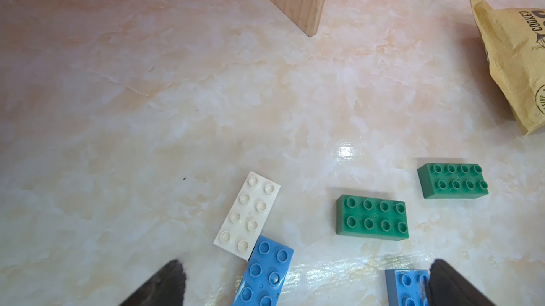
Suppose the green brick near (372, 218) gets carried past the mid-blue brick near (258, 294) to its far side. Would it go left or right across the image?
left
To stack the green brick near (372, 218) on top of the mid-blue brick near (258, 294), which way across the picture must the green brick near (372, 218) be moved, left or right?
left
